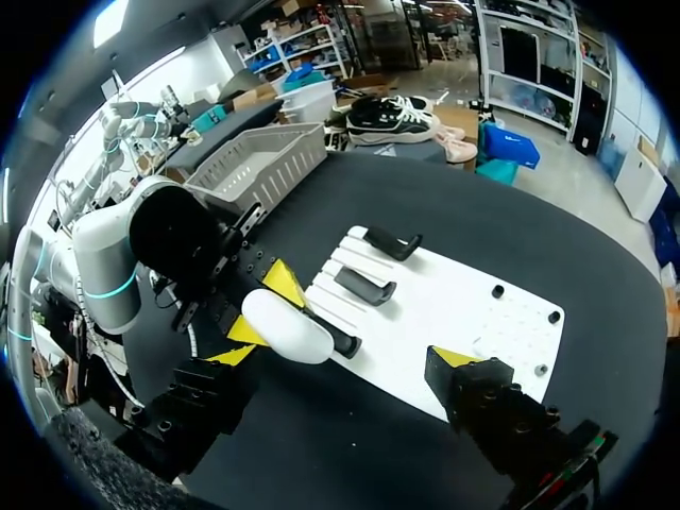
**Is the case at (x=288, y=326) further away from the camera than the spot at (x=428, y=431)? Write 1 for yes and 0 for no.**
0

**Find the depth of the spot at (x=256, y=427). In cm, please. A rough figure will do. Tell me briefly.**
20 centimeters, roughly.

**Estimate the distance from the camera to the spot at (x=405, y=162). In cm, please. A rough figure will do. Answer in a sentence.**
The camera is 37 centimeters from the spot at (x=405, y=162).

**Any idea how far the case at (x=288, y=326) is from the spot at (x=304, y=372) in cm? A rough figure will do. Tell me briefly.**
Somewhere around 15 centimeters.

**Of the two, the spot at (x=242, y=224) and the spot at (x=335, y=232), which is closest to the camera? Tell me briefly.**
The spot at (x=242, y=224), I think.

